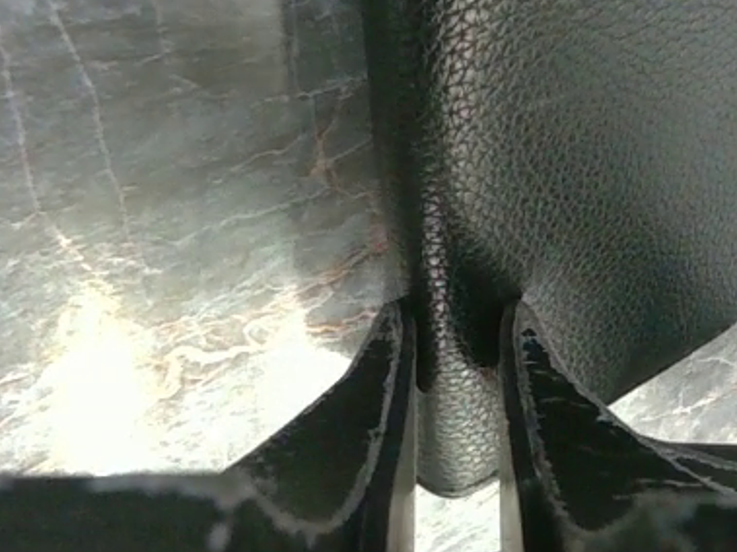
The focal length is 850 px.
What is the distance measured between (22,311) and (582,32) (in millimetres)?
96

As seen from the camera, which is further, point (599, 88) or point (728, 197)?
point (728, 197)

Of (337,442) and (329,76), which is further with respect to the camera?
(329,76)

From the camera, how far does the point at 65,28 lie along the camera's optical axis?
11.0 centimetres

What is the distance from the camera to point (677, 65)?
0.145m

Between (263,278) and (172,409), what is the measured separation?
0.030 meters

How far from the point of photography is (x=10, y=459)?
0.490ft

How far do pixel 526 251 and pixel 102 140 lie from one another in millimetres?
72

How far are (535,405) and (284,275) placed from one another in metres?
0.069

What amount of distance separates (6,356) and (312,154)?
56 mm

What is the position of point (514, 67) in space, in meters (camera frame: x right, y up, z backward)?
(0.022, 0.032, -0.125)

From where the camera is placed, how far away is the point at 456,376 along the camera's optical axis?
15.9cm

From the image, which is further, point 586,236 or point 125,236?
point 586,236

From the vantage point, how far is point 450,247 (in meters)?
0.139

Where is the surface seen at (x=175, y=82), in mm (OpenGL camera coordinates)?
(-27, 27, -121)

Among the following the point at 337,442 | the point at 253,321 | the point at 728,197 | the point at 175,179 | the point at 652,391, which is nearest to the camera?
the point at 337,442

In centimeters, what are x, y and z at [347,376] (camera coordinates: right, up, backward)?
(-0.2, -1.2, -10.7)

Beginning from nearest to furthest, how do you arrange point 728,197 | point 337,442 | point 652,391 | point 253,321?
point 337,442, point 253,321, point 728,197, point 652,391

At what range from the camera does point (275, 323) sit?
0.160 m

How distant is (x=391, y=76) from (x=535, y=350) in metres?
0.045

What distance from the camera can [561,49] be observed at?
128mm

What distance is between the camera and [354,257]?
159mm

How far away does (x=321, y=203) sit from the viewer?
147 mm
